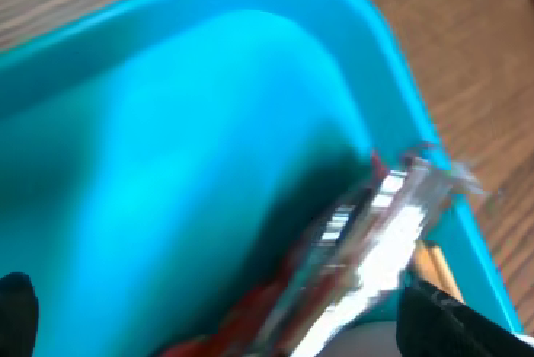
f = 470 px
* **the teal plastic tray seen at (112, 165) side relative to gripper (left/right):** left
* **gripper advance to level with the teal plastic tray seen at (112, 165):** 5.0 cm
* **up/down move to align with the teal plastic tray seen at (112, 165) (tool frame):** up 0.2 cm
